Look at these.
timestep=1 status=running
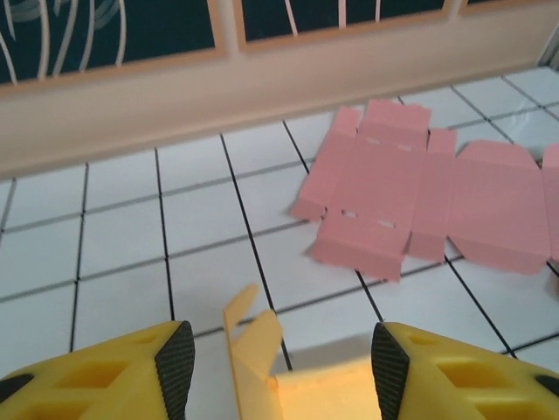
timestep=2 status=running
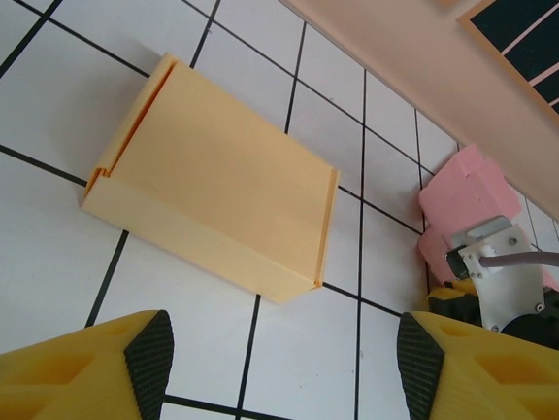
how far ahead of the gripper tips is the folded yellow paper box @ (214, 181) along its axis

0.140 metres.

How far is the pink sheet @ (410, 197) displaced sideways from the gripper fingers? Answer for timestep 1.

Right by 0.164 metres.

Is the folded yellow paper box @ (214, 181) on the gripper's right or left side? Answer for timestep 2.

Left.

